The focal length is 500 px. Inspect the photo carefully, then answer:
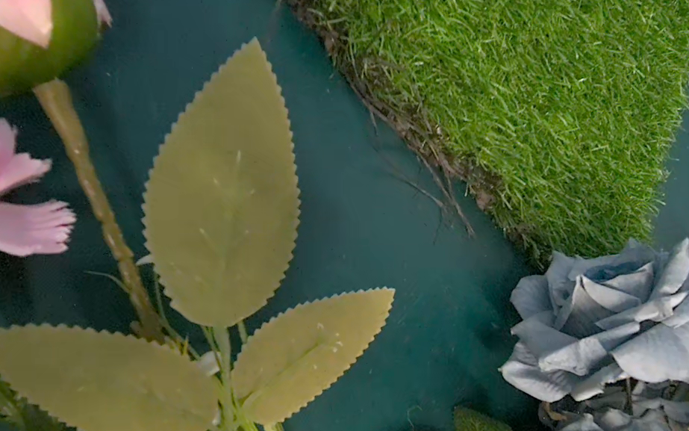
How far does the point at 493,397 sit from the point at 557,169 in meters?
0.112

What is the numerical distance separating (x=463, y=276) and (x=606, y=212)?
0.103 meters

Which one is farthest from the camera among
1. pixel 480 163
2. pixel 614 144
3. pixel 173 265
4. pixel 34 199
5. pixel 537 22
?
pixel 614 144

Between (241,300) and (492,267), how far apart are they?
0.139m

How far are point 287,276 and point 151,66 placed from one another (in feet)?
0.261

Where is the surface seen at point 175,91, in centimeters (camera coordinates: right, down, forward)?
(-5.6, -3.7, 17.9)

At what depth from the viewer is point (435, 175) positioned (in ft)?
0.745

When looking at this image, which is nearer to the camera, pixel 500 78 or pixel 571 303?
pixel 571 303

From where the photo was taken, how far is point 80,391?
12.5cm

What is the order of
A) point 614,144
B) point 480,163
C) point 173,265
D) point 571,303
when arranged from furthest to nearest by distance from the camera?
point 614,144 > point 480,163 > point 571,303 > point 173,265

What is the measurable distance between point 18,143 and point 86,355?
66mm

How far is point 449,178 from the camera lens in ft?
0.742

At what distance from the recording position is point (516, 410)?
0.232 meters

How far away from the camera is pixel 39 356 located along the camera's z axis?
11.9 centimetres

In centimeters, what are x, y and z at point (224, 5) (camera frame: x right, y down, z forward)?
(-4.2, -6.8, 19.1)

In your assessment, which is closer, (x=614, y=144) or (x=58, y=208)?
(x=58, y=208)

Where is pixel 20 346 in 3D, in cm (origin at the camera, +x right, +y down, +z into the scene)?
(-7.2, 2.8, 11.7)

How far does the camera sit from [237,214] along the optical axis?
5.45 inches

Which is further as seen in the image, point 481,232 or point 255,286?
point 481,232

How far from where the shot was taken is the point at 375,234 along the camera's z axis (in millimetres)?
209

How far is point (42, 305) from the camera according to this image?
0.151 m

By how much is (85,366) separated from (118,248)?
31 millimetres

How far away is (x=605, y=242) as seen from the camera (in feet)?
0.858
